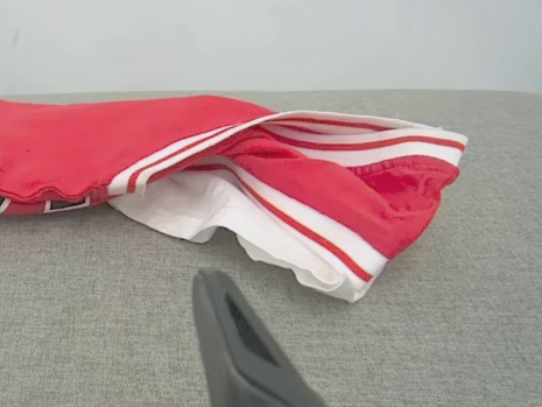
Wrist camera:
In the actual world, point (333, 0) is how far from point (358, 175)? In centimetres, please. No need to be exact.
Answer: 42 centimetres
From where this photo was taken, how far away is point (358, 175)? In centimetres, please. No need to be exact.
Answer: 28 centimetres
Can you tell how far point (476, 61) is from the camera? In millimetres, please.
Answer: 707 millimetres
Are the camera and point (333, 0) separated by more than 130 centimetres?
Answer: Nope
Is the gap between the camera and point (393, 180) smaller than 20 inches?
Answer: Yep
